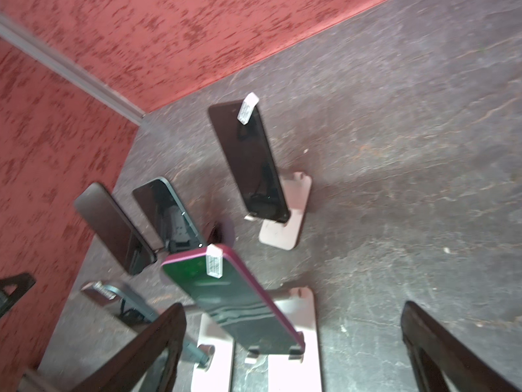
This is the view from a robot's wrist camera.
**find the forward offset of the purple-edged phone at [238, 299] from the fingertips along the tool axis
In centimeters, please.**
Roughly 6.2 centimeters

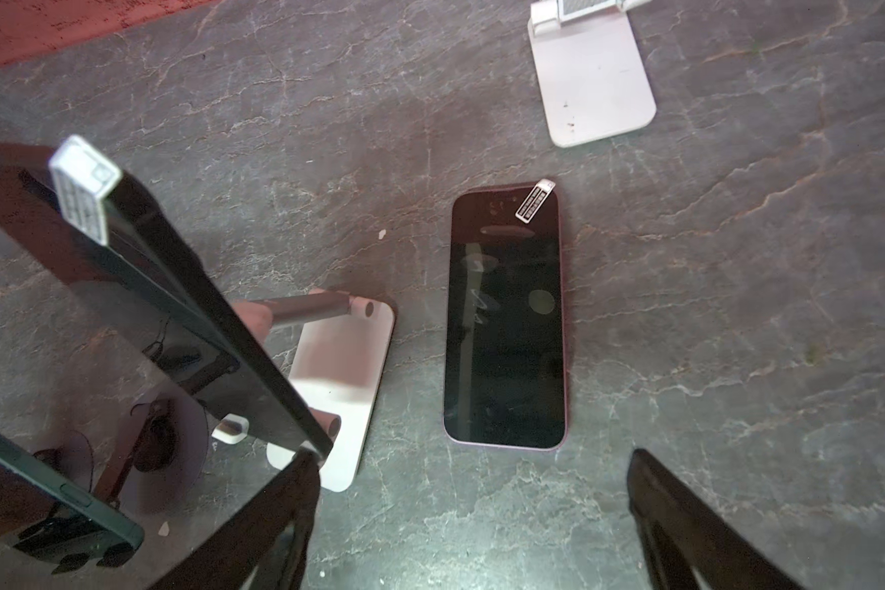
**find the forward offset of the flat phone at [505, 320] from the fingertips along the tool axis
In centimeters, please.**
Roughly 11.2 centimeters

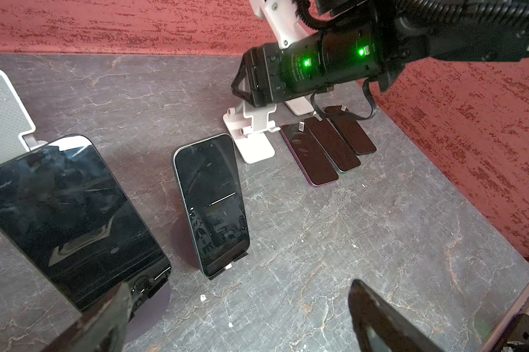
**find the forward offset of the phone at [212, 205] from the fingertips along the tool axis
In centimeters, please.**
Roughly 13.3 centimeters

